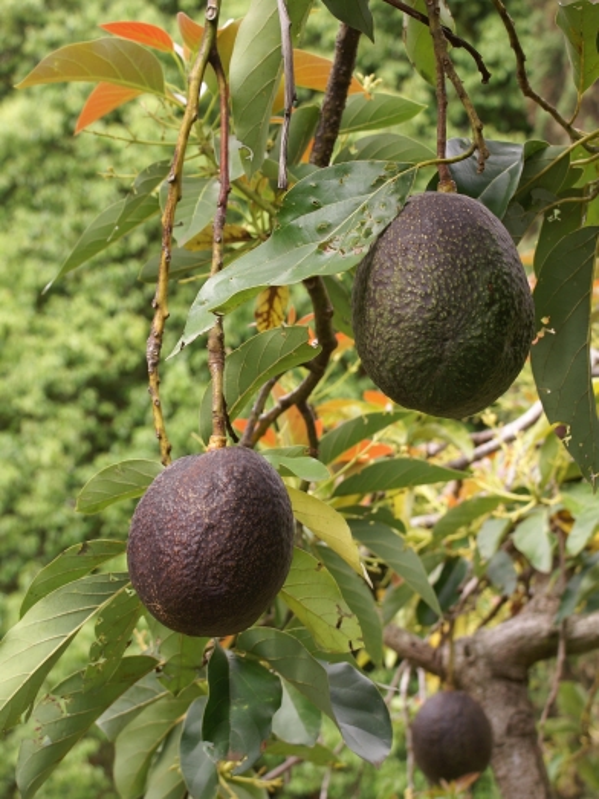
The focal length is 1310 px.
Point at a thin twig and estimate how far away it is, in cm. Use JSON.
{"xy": [217, 263], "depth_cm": 65.5}
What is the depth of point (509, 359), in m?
0.674
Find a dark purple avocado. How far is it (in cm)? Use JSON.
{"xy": [443, 307], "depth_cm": 65.6}
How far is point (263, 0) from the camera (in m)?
0.746
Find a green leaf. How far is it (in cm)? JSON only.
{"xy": [309, 236], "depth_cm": 66.9}
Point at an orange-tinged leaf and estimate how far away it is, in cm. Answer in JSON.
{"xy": [101, 66], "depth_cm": 93.9}
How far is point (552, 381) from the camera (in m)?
0.778
